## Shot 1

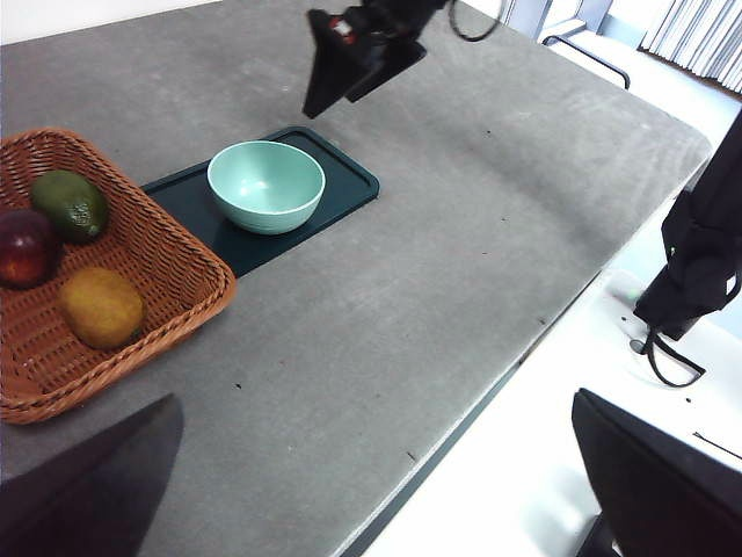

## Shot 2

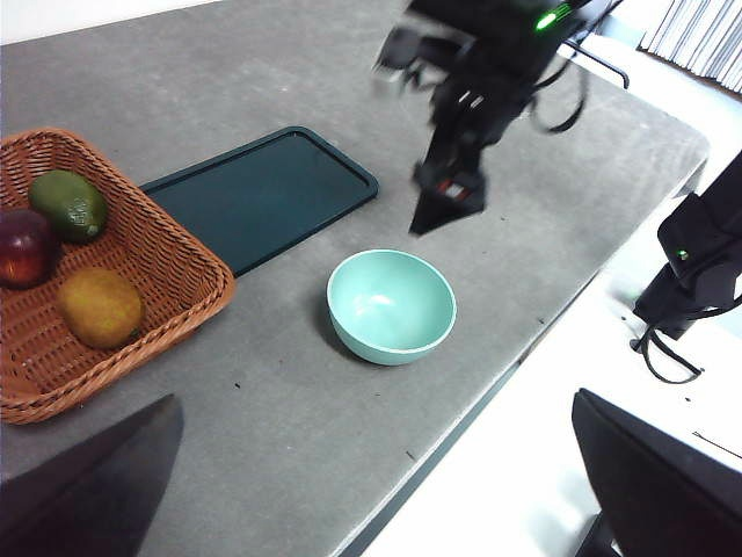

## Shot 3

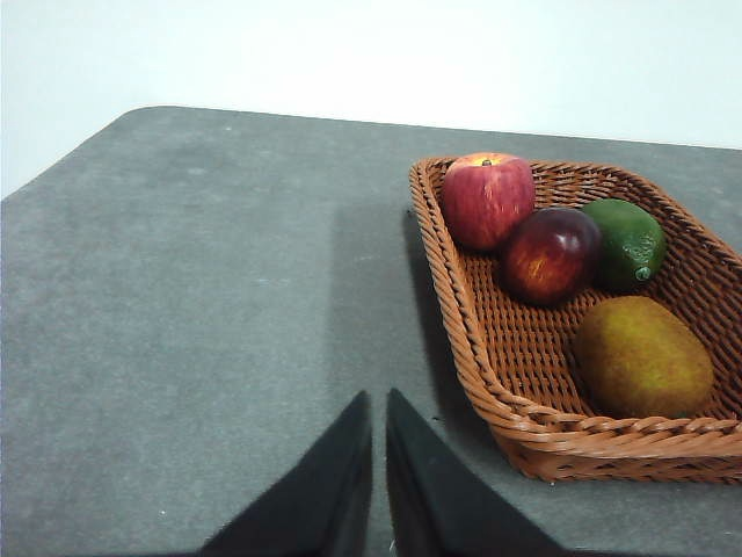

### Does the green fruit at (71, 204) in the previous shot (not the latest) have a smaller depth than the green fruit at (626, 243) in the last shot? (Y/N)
N

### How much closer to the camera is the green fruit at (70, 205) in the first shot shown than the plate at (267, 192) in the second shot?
14 centimetres

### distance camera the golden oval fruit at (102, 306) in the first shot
42 centimetres

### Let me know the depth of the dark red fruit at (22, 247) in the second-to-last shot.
44 centimetres

